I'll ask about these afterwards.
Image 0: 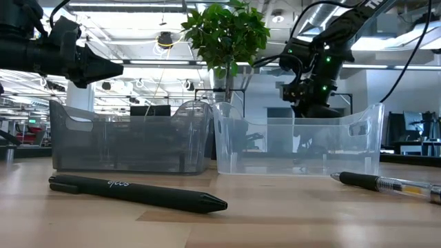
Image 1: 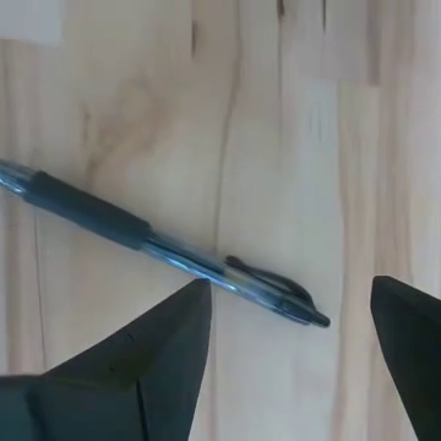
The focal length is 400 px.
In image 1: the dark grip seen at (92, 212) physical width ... 0.010 m
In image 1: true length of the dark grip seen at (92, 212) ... 0.041 m
